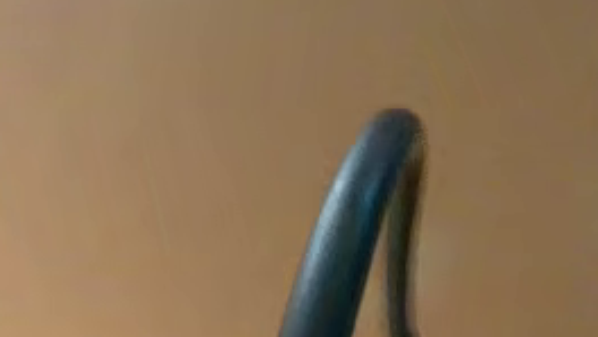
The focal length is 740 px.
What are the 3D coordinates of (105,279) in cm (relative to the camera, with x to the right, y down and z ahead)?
(-12.1, 6.9, 45.1)

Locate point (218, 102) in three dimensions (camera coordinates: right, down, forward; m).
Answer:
(-0.043, -0.035, 0.398)

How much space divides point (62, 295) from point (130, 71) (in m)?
0.161

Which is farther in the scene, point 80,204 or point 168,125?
point 80,204

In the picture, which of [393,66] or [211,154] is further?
[211,154]

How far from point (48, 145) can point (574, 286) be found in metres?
0.317

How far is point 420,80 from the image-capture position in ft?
1.254

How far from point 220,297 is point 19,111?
16.0 cm

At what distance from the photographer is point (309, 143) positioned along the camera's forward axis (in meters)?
0.404

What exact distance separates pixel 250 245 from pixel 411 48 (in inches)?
5.79

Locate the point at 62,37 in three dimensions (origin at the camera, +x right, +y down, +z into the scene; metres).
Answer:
(-0.124, -0.068, 0.390)

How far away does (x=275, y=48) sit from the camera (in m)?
0.384

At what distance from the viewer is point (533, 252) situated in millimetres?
426

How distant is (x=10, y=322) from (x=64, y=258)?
0.226ft

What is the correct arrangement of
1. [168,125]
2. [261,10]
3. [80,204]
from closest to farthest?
[261,10] < [168,125] < [80,204]

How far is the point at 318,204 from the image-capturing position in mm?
419

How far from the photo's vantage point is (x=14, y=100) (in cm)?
41.2

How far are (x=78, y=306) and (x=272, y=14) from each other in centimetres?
22.6

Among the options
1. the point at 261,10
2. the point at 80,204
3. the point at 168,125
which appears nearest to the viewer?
the point at 261,10

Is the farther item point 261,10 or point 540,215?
point 540,215

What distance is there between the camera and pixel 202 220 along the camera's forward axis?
42.8 centimetres

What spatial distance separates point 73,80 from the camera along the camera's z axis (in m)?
0.399

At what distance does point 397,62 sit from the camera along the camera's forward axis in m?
0.379
